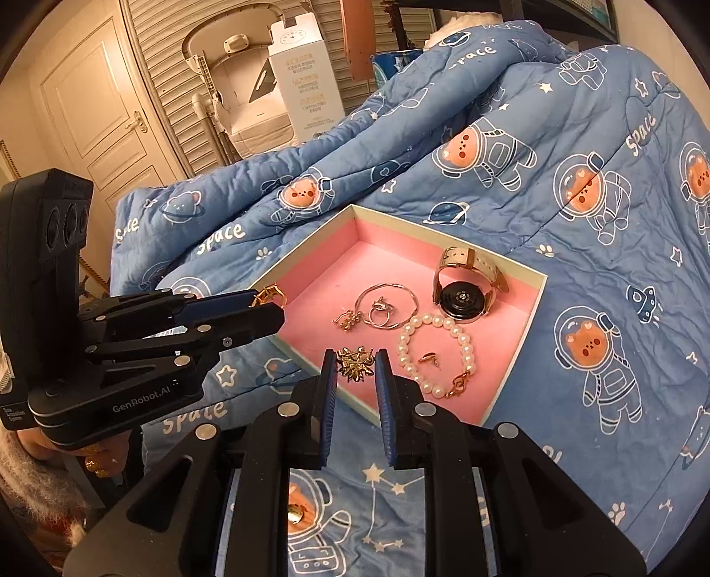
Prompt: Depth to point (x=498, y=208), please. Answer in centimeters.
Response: 26.5 cm, roughly.

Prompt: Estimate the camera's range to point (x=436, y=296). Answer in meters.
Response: Approximately 0.221 m.

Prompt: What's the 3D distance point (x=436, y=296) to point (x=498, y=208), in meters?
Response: I get 0.140 m.

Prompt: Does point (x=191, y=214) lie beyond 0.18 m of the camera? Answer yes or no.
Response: Yes

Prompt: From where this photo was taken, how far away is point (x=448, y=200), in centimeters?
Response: Point (x=448, y=200) sits about 29.2 cm away.

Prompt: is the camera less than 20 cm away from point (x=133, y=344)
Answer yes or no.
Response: Yes

